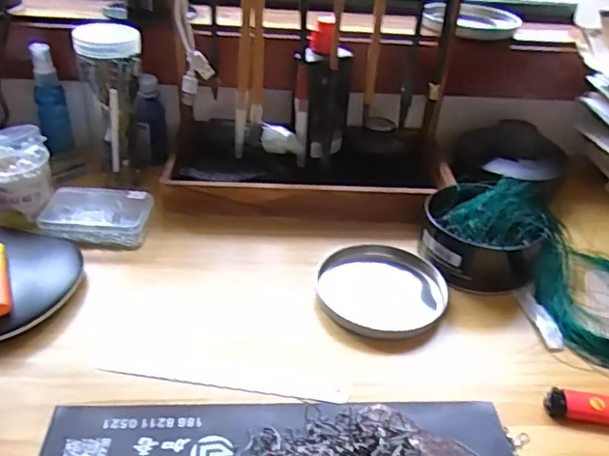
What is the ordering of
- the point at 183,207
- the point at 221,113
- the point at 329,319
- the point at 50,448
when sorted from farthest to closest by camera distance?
1. the point at 221,113
2. the point at 183,207
3. the point at 329,319
4. the point at 50,448

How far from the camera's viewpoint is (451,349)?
18.01 inches

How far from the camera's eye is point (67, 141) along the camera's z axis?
65.6 centimetres

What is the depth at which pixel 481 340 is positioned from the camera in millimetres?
466

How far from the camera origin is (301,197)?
0.587 metres

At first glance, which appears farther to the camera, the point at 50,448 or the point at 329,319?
the point at 329,319

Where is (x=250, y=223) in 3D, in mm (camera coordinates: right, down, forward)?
(-55, -4, 592)

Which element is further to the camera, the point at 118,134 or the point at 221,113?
the point at 221,113

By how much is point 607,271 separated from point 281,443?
366 mm

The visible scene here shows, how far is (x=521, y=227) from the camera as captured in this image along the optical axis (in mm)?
522

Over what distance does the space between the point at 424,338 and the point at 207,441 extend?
0.194 meters

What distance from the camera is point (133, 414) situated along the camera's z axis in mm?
390

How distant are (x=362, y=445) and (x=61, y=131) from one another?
484 millimetres

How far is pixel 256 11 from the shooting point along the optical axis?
0.553 m

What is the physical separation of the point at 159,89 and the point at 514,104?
1.332ft

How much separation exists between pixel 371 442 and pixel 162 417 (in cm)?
14.1

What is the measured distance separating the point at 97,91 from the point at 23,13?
179mm

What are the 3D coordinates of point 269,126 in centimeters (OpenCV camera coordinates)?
(-3.7, -10.7, 60.8)

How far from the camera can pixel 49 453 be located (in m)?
0.361

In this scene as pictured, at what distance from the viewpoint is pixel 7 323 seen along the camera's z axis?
436mm

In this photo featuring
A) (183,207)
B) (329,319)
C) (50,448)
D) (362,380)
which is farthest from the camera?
(183,207)

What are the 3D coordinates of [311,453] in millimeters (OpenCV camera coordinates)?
(4, 136, 348)

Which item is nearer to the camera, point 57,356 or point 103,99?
point 57,356
